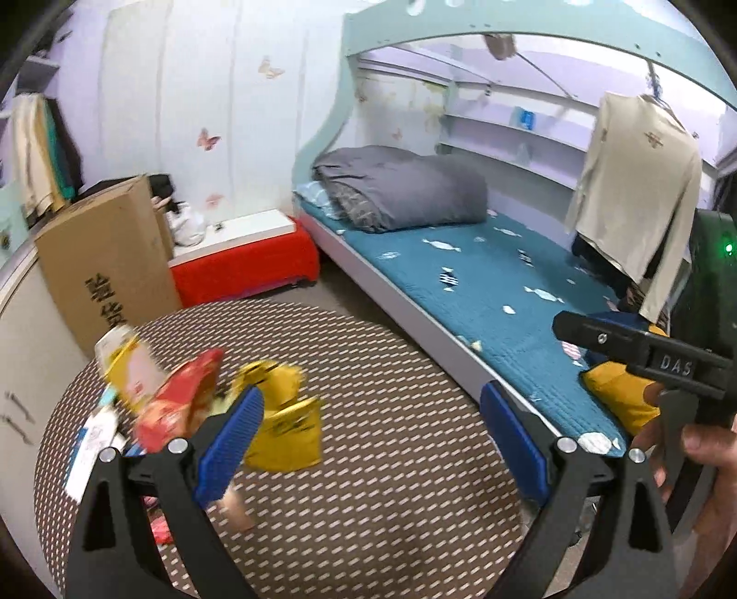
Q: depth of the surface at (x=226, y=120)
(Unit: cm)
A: 109.7 cm.
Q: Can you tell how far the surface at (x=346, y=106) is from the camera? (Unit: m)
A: 1.387 m.
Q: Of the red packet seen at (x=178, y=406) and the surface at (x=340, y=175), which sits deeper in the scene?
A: The surface at (x=340, y=175).
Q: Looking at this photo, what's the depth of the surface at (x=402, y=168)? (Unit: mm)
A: 1299 mm.
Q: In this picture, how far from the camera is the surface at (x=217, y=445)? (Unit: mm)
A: 70 mm.
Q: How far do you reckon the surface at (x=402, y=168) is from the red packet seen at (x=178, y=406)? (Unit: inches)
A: 55.1 in.
